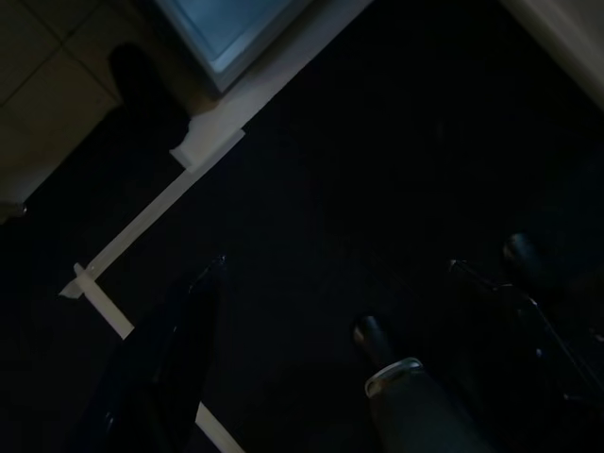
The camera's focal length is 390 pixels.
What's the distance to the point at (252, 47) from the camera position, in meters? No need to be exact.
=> about 0.67 m
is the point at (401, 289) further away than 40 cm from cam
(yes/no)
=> yes
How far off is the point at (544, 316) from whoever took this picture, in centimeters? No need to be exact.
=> about 8 cm
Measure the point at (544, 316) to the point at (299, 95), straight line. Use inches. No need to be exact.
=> about 27 in
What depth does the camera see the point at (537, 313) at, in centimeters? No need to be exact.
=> about 8 cm
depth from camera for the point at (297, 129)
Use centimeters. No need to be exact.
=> about 72 cm
